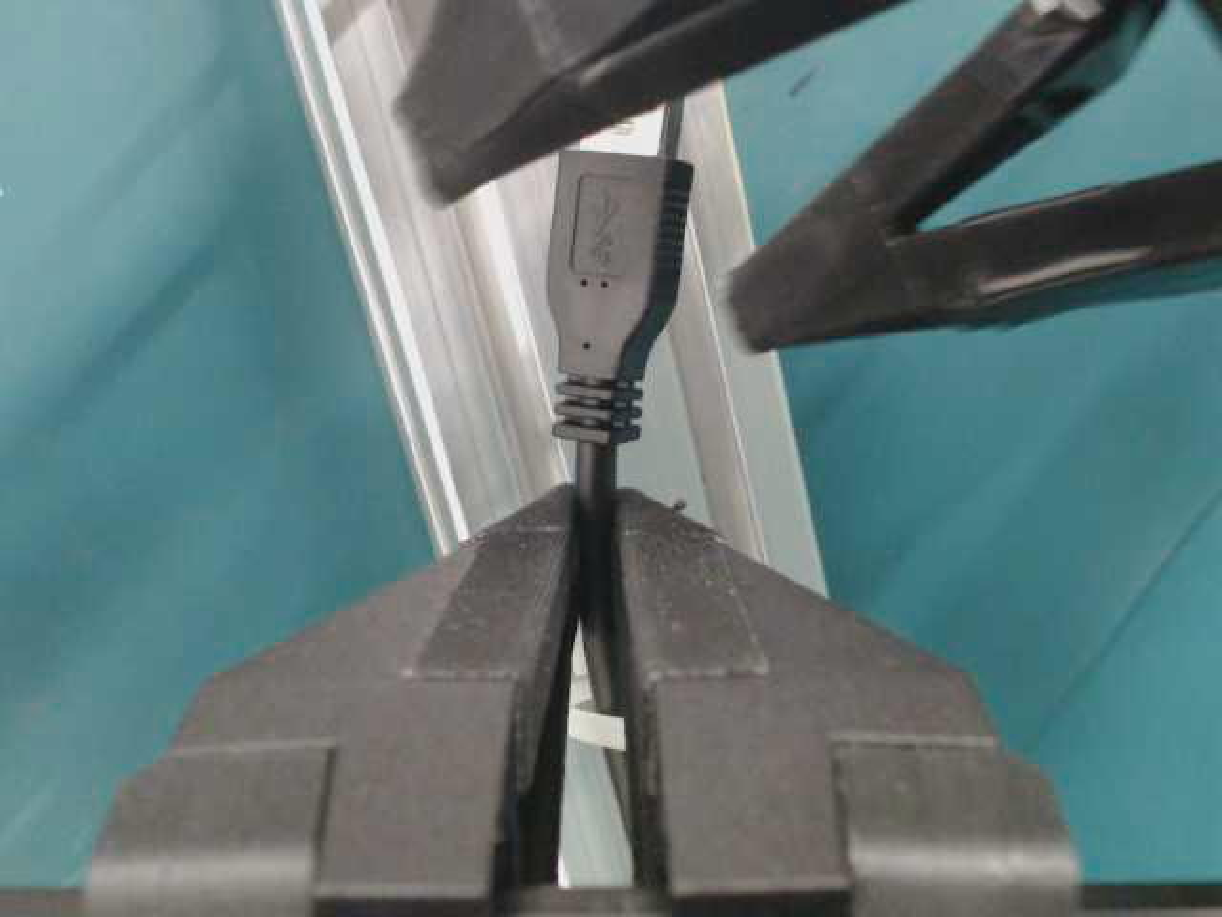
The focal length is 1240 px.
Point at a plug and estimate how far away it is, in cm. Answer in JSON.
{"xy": [617, 237], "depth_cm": 14.8}
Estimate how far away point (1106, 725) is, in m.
0.279
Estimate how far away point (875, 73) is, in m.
0.233
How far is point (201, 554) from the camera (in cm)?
20.3
